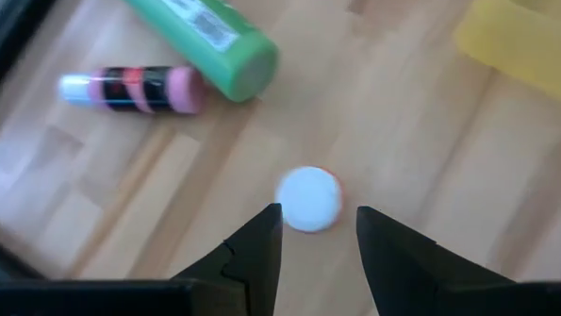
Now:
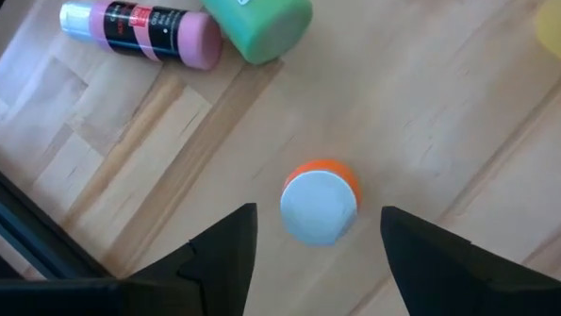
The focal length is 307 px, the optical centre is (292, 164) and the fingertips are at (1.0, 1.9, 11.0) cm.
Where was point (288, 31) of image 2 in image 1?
[262, 71]
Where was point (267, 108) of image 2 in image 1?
[252, 140]
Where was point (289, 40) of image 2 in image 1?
[263, 79]
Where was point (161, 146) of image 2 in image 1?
[158, 189]
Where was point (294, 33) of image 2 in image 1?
[266, 72]
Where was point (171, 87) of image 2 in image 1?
[162, 134]
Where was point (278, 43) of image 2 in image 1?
[255, 82]
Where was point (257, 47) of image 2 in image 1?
[237, 87]
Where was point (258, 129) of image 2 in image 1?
[247, 159]
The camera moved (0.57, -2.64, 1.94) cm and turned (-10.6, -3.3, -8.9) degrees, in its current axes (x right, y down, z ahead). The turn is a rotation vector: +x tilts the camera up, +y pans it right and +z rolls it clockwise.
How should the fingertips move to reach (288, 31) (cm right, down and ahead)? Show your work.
Same point in image 1: (262, 71)
Lens distortion: small
With the camera's turn undone = (262, 71) rotated by (10.6, 3.3, 8.9) degrees = (299, 3)
Disparity in y = 3 - 31 = -28 px
Pixels from centre = 3 - 164 = -161 px
Depth = (focal length · move down - pixels from centre · move ahead) / disparity = (307 · (-2.64) - (-161) · 1.94) / (-28) = (-810.48 - (-312.34)) / (-28) = -498.14 / (-28) = 17.8 cm
Right of the camera = (x - centre x) · depth / focal length = (288 - 292) · 17.8 / 307 = -0.2 cm
Down from the camera = (y - centre y) · depth / focal length = (31 - 164) · 17.8 / 307 = -7.7 cm
Offset = (right, down, depth) - fingertips = (-0.2, -7.7, 17.8) - (1.0, 1.9, 11.0) = (-1.2, -9.6, 6.8) cm
If I closed now, would that point be between the fingertips? no
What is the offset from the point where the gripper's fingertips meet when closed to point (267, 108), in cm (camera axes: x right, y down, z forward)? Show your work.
Same point in image 1: (252, 140)
Lens distortion: small
With the camera's turn undone = (252, 140) rotated by (10.6, 3.3, 8.9) degrees = (278, 77)
Disparity in y = 77 - 108 = -31 px
Pixels from centre = 77 - 164 = -87 px
Depth = (focal length · move down - pixels from centre · move ahead) / disparity = (307 · (-2.64) - (-87) · 1.94) / (-31) = (-810.48 - (-168.78)) / (-31) = -641.7 / (-31) = 20.7 cm
Right of the camera = (x - centre x) · depth / focal length = (267 - 292) · 20.7 / 307 = -1.7 cm
Down from the camera = (y - centre y) · depth / focal length = (108 - 164) · 20.7 / 307 = -3.8 cm
Offset = (right, down, depth) - fingertips = (-1.7, -3.8, 20.7) - (1.0, 1.9, 11.0) = (-2.7, -5.7, 9.7) cm
If I closed now, would that point be between the fingertips? no
